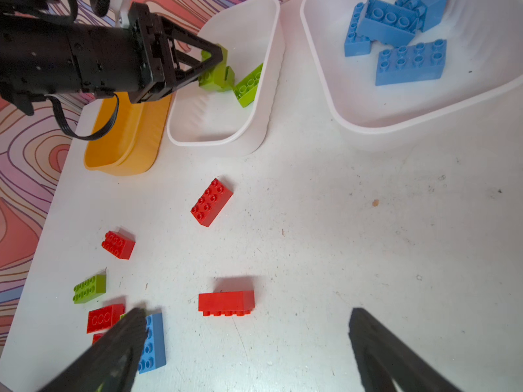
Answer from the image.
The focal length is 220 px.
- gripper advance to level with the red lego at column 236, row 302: 4.4 inches.
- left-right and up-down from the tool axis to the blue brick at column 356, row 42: 5.9 inches right, then 4.9 inches up.
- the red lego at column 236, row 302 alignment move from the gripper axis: 0.3 inches left, then 5.1 inches down.
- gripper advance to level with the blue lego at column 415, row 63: 8.4 inches.
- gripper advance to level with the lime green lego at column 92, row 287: 8.8 inches.
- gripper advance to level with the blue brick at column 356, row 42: 10.9 inches.
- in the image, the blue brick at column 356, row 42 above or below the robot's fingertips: Above.
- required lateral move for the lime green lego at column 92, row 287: Left.
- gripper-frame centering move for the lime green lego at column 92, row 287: 10.6 inches left, then 9.1 inches down.
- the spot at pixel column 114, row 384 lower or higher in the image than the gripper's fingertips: Lower.
